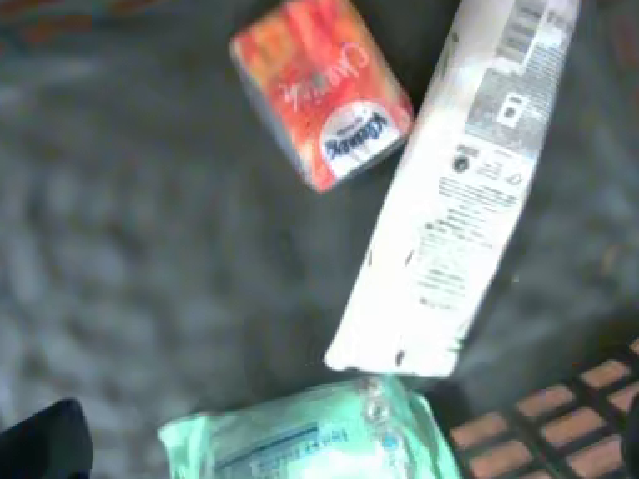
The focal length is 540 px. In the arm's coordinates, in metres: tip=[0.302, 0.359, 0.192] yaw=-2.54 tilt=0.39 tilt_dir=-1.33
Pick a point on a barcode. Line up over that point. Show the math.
Barcode: pixel (528, 12)
Spot straight below the gripper: (306, 273)
Offset right in the image ≈ 0.088 m
Offset up in the image ≈ 0.116 m
Image right, in the arm's axes = (cos(yaw), sin(yaw)) = (cos(-2.54), sin(-2.54)) = (-0.824, -0.566)
Image up, in the arm's axes = (-sin(yaw), cos(yaw)) = (0.566, -0.824)
Move = offset right × image right + offset up × image up = 0.088 × (-0.824, -0.566) + 0.116 × (0.566, -0.824) = (-0.007, -0.145) m
Goal = tip + move = (0.302, 0.359) + (-0.007, -0.145) = (0.295, 0.214) m
Length of the move = √((-0.007)² + (-0.145)²) = 0.145 m
Lined up before the move (within 0.02 m)? 0.145 ≥ 0.02, so no
